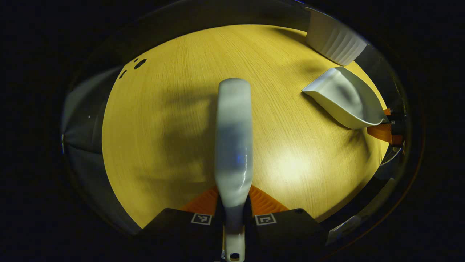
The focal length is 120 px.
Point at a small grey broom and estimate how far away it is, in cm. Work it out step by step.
Position in the image: (234, 138)
Endpoints: (214, 169), (252, 170)
Size in pixels = √((252 - 214)² + (170 - 169)²) = 38 px
Actual size ≈ 3.3 cm
Depth = focal length · actual size / size in pixels = 120 · 3.3 / 38 = 10.4 cm
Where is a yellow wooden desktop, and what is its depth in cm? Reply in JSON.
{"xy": [174, 116], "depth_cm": 16.3}
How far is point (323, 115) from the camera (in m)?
0.15
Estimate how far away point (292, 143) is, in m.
0.15
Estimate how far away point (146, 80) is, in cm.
17.9
